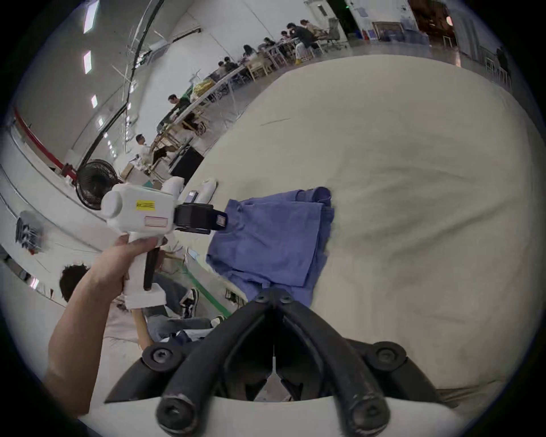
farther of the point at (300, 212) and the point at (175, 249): The point at (175, 249)
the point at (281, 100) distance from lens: 66.4 cm
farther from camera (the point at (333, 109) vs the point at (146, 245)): The point at (333, 109)
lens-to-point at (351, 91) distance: 43.1 cm
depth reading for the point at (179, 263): 128.1 cm
